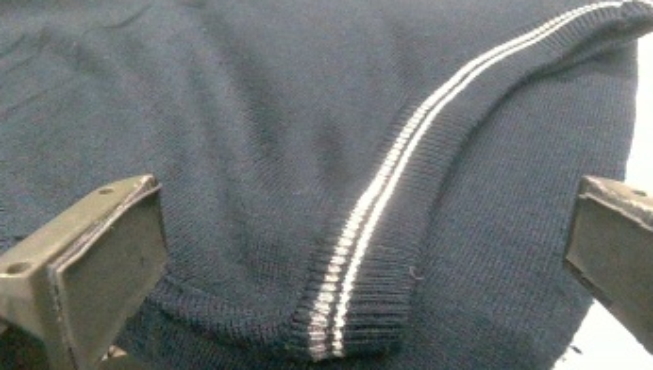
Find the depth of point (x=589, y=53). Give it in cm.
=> 18.3 cm.
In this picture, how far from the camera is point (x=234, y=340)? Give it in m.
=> 0.118 m.
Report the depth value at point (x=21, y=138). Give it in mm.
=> 174 mm.
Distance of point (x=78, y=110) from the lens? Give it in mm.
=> 186 mm.
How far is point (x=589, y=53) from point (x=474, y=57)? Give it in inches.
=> 2.1 in.
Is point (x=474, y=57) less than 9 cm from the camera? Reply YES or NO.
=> NO.
